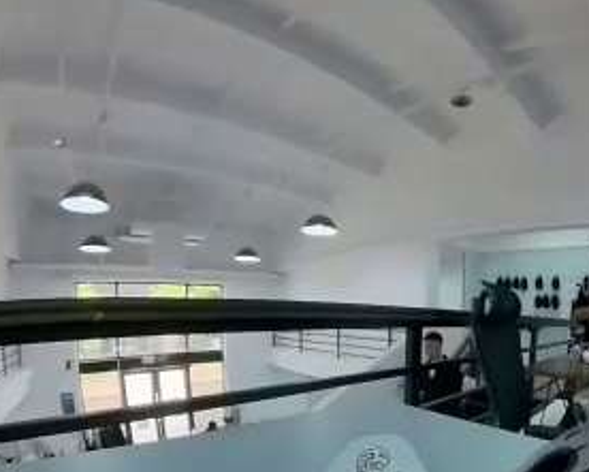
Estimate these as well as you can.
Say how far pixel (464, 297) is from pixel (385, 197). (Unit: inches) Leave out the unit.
96.6
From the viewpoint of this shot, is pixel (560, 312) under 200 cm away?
No
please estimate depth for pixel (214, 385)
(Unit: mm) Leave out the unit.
7783
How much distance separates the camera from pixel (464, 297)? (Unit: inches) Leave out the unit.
221.8
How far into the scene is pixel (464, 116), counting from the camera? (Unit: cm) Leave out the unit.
431.2
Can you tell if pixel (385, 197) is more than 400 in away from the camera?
No
